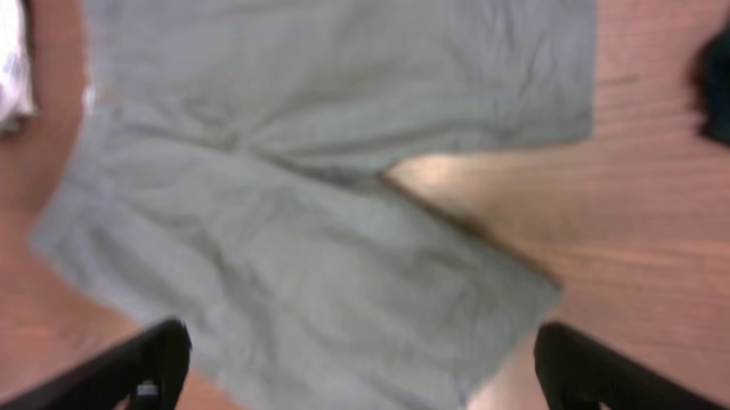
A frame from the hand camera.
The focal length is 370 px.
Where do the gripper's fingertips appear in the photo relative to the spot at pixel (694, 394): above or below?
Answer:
above
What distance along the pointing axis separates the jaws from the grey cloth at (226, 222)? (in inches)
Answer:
10.8 inches
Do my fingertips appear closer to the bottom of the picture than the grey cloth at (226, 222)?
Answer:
yes
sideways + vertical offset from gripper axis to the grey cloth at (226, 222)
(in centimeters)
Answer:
14.5 centimeters to the left; 10.9 centimeters down
